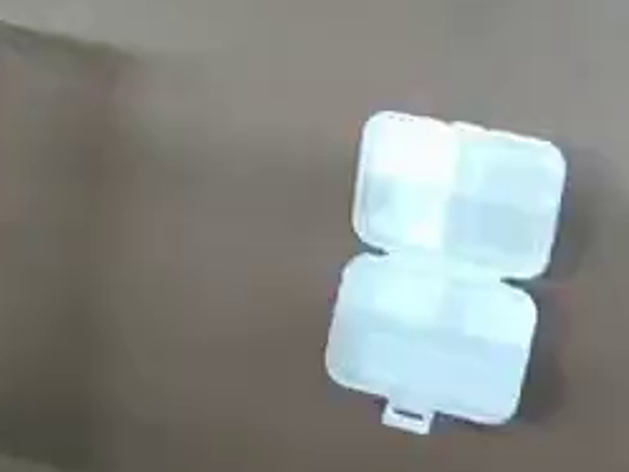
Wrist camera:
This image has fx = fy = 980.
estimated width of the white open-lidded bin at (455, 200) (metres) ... 0.097
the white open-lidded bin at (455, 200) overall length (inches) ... 6.5
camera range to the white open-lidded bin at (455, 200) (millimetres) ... 519
